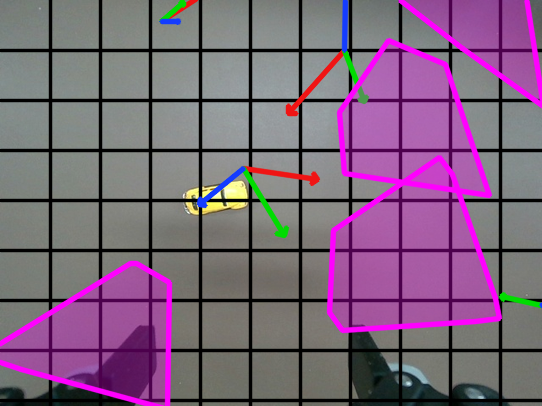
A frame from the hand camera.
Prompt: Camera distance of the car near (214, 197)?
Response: around 53.8cm

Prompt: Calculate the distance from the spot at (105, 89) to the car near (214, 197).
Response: around 25.6cm

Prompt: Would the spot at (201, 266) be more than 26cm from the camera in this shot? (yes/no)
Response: yes

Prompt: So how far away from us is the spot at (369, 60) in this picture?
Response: around 54.1cm

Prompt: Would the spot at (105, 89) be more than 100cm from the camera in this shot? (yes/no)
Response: no

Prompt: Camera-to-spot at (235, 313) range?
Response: around 60.3cm

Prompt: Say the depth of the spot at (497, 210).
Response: around 58.4cm

